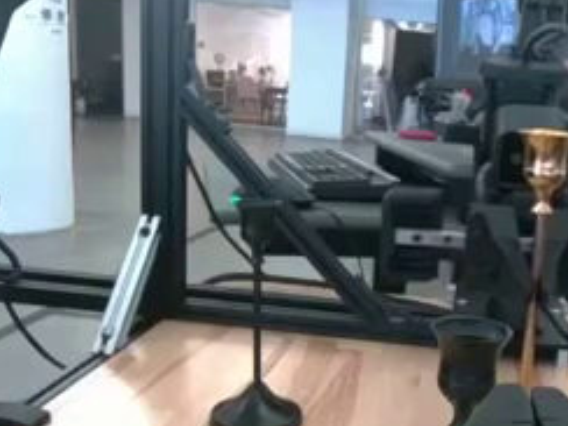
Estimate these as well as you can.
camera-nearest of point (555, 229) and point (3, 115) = point (555, 229)
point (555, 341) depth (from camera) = 0.69 meters
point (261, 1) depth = 4.39 meters
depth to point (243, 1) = 4.40 meters
